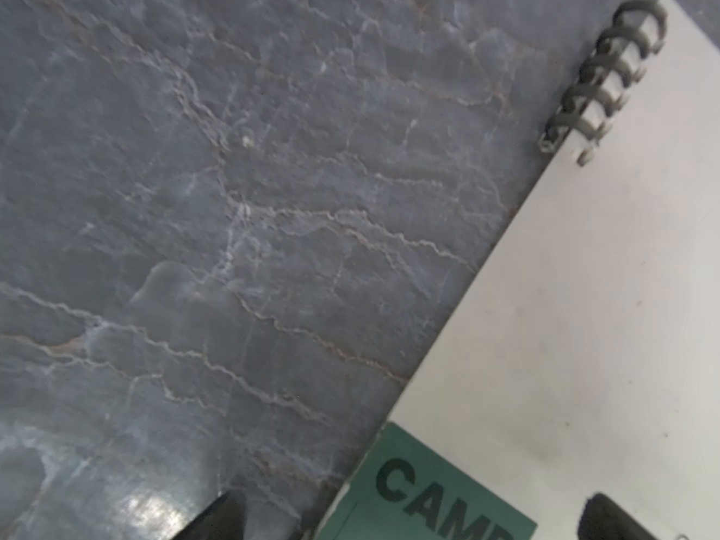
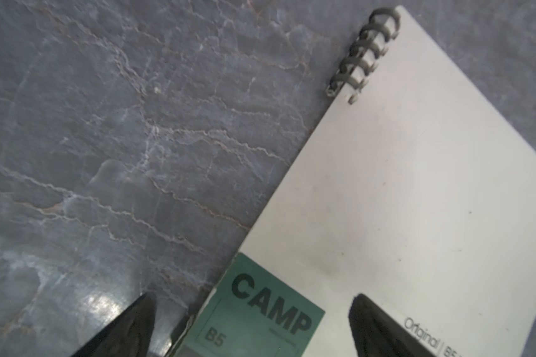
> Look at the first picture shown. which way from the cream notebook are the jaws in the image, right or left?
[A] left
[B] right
A
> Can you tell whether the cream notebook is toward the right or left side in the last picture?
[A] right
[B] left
A
